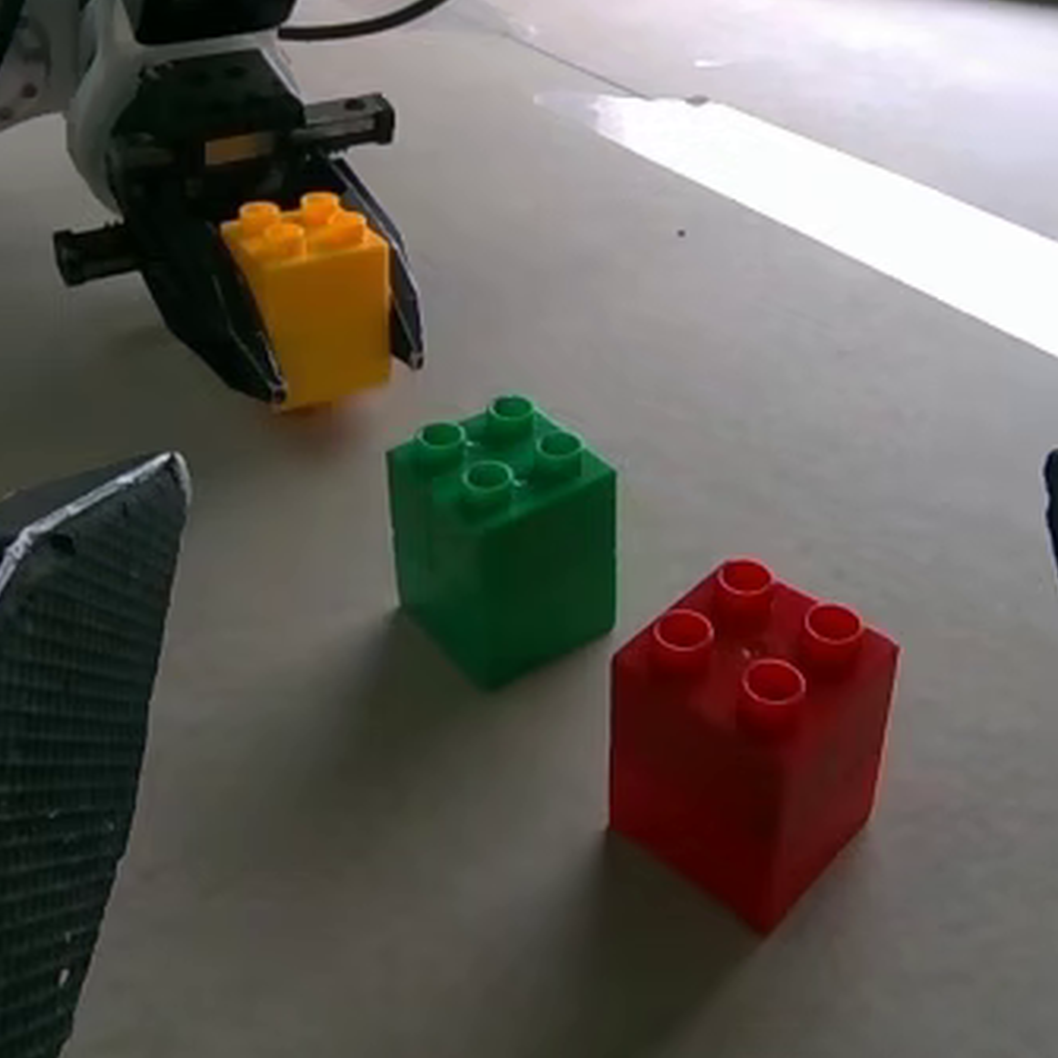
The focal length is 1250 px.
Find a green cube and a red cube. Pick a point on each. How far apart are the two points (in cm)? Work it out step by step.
Green cube: at (503, 500), depth ≈ 21.8 cm
Red cube: at (756, 690), depth ≈ 17.8 cm
Offset across the image ≈ 4.3 cm
Depth offset = 21.8 − 17.8 = 4.0 cm
Distance = √(offset across the image² + depth offset²) = √(4.3² + 4.0²) = 5.9 cm
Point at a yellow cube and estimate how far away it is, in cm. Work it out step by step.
Position in the image: (314, 263)
Edges: (294, 208), (357, 390)
Span in pixels = √((357 − 294)² + (390 − 208)²) = 193 px
Actual span ≈ 4.6 cm
Depth = focal length × actual span ÷ span in pixels = 1250 × 4.6 ÷ 193 = 29.8 cm
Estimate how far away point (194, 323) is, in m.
0.300
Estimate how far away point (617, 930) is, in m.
0.187
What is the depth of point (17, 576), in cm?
7.4
